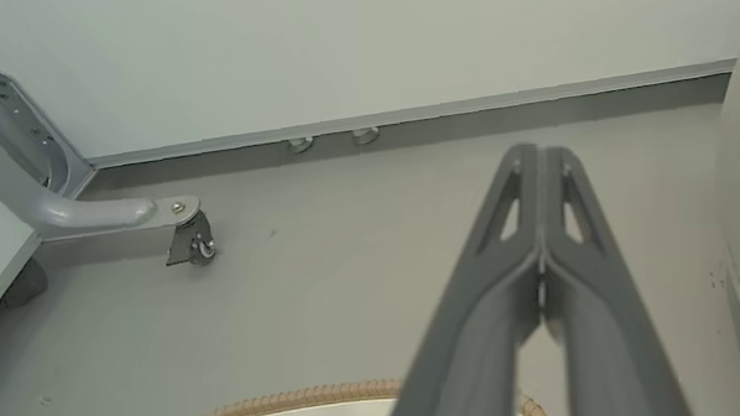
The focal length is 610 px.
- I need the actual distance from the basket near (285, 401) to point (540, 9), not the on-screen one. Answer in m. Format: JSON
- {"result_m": 0.48}
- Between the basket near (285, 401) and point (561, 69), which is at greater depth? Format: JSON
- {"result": "point (561, 69)"}
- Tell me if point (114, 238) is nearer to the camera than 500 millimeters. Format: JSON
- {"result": false}
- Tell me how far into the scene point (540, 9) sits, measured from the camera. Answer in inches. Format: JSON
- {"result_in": 26}
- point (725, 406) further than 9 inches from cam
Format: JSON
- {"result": true}
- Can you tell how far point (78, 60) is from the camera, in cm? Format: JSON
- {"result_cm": 87}
